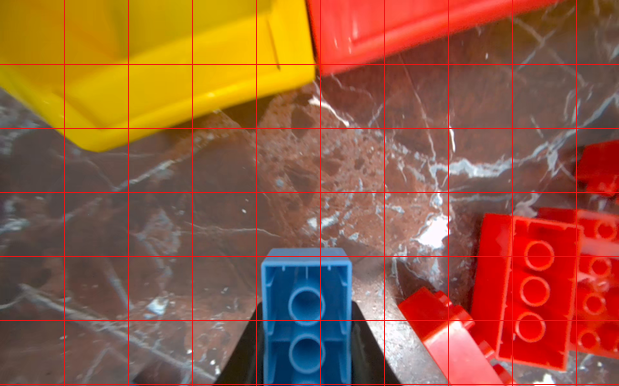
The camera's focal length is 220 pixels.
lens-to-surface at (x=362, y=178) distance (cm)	12.8
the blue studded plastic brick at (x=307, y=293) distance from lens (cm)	8.5
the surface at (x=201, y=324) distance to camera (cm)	13.3
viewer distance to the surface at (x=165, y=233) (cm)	13.4
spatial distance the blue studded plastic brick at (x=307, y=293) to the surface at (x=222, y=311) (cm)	7.7
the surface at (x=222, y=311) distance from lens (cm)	13.2
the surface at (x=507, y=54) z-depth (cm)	12.4
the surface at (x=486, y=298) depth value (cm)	11.1
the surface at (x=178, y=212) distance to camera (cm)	13.4
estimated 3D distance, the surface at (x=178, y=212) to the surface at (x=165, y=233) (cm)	1.5
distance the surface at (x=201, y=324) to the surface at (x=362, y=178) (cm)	12.9
